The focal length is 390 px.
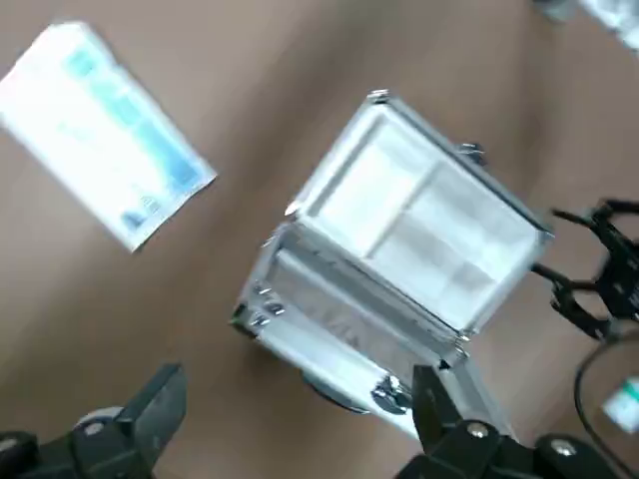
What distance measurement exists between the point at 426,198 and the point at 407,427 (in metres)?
0.25

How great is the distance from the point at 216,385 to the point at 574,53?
66.1 cm

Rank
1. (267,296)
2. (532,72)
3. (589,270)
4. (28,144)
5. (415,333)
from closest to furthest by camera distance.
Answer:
(267,296)
(415,333)
(28,144)
(532,72)
(589,270)

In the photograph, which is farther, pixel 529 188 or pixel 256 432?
pixel 256 432

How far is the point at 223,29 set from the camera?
18.31 inches

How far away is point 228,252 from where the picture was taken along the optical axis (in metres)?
0.52

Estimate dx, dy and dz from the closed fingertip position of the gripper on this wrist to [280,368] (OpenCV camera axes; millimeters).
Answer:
(-51, 126, 397)

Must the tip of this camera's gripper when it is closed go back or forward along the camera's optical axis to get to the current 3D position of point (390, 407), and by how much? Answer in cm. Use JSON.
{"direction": "forward", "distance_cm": 11.2}

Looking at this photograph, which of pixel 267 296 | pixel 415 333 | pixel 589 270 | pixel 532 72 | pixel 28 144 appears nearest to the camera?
pixel 267 296

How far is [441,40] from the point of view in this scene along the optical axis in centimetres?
48.6

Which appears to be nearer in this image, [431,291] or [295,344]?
[295,344]

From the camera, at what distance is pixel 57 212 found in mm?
489

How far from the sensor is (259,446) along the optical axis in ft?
1.88

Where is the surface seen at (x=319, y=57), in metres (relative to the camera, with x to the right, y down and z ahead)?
(-0.003, -0.234, 0.479)

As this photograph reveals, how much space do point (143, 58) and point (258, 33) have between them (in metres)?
0.14

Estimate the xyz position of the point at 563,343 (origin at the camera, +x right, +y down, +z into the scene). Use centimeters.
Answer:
(36.7, 15.0, 58.1)

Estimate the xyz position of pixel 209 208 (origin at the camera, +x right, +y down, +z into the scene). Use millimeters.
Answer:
(-146, -48, 503)

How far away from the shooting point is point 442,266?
0.46m

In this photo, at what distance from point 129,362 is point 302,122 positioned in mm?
403

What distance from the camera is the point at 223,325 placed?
535 mm

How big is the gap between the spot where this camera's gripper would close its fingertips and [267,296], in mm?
98

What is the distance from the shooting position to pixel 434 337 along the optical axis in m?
0.43

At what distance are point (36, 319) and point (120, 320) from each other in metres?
0.11

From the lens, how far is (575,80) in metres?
0.51

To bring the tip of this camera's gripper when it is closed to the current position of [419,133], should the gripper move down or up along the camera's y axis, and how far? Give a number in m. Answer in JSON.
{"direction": "up", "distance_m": 0.165}

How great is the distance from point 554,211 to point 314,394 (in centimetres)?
43.2

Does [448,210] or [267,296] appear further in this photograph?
[448,210]
